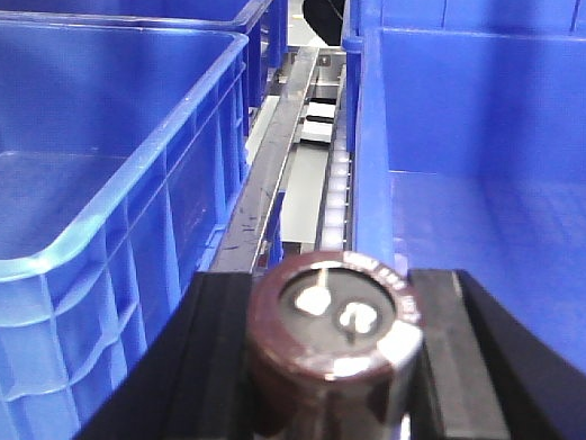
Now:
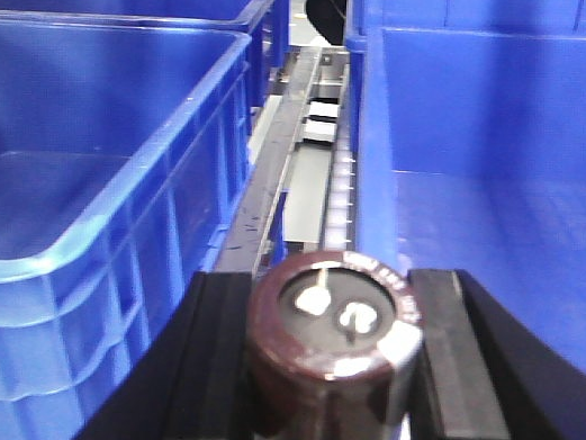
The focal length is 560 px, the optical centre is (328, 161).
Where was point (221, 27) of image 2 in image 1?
[218, 28]
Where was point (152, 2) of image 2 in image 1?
[150, 3]
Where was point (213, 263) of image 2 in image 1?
[209, 263]
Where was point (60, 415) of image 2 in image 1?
[56, 415]
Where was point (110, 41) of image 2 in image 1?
[108, 41]
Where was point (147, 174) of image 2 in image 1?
[144, 174]
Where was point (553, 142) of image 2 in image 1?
[550, 142]
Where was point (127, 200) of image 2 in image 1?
[125, 200]
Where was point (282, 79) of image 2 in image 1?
[280, 79]
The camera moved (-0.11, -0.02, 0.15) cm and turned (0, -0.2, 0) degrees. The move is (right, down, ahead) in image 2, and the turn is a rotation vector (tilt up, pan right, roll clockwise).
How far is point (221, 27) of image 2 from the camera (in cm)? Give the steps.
Match in image 1: (218, 28)
Lens distortion: small
Corrected for the turn = (218, 28) rotated by (0, 0.2, 0) degrees = (220, 28)
Disparity in x = 220 − 221 = -1 px, too small to triangulate
Estimated depth ≈ 60.2 cm
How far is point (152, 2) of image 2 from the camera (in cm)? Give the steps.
Match in image 1: (150, 3)
Lens distortion: small
Corrected for the turn = (150, 3) rotated by (0, 0.2, 0) degrees = (152, 3)
Disparity in y = 3 − 2 = 1 px, too small to triangulate
Estimated depth ≈ 105.0 cm
